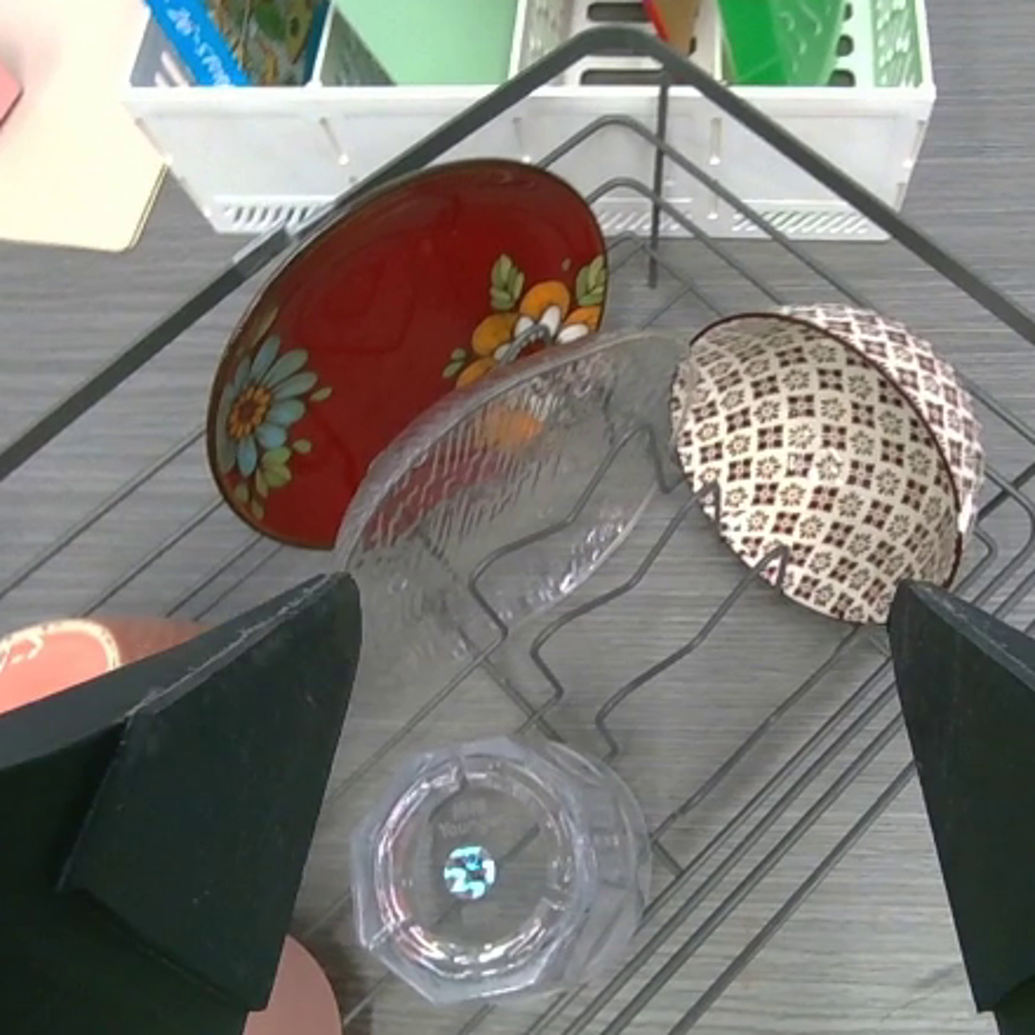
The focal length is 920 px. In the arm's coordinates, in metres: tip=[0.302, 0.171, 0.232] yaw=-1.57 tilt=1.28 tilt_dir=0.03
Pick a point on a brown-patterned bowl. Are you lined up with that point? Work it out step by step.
Brown-patterned bowl: pixel (822, 459)
Going straight down, the gripper lands at: (680, 766)
Error right in the image ≈ 0.057 m
Error up in the image ≈ 0.108 m
Image right, in the arm's axes = (cos(yaw), sin(yaw)) = (cos(-1.57), sin(-1.57)) = (0.001, -1.000)
Image up, in the arm's axes = (-sin(yaw), cos(yaw)) = (1.000, 0.001)
Move = error right * image right + error up * image up = 0.057 * (0.001, -1.000) + 0.108 * (1.000, 0.001) = (0.108, -0.057) m
New position = tip + move = (0.302, 0.171) + (0.108, -0.057) = (0.410, 0.114) m
Distance to move = sqrt(0.108^2 + (-0.057)^2) = 0.122 m
Lined up (within 0.02 m)? 0.122 >= 0.02, so no
